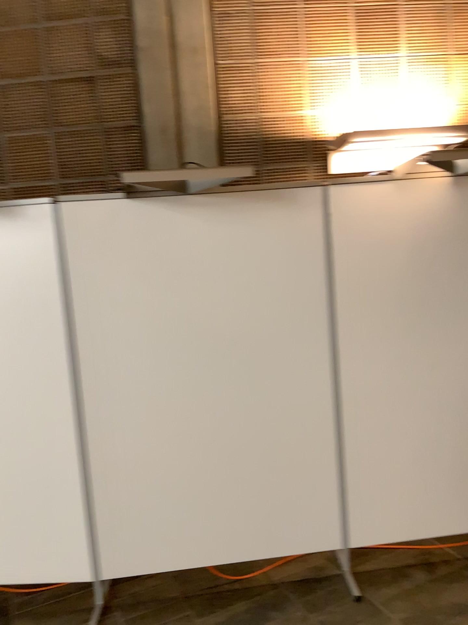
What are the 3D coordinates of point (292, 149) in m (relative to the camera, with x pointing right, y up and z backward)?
(0.30, 0.80, -2.64)

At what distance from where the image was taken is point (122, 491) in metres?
2.48

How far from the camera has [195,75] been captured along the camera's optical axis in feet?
8.38

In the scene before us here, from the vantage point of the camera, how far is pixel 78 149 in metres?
2.63

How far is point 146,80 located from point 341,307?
1478mm

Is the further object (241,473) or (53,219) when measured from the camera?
(241,473)

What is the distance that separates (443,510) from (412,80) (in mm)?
2200

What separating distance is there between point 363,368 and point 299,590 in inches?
44.4

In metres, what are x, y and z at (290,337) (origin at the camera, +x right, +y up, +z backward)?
(0.27, -0.15, -2.48)

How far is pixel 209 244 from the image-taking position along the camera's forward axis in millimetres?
2404

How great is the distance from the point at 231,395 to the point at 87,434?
702 mm

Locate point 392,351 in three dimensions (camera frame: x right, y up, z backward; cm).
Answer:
(78, -22, -253)

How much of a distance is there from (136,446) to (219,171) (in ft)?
4.37

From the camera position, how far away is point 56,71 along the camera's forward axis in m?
2.59

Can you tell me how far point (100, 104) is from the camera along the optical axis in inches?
102

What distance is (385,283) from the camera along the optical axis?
2494mm

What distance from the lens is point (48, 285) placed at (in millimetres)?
2375

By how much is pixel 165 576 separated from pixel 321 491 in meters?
0.92

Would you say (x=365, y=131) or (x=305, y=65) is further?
(x=305, y=65)

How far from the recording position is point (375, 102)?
2.67 m

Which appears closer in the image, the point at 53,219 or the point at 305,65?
the point at 53,219
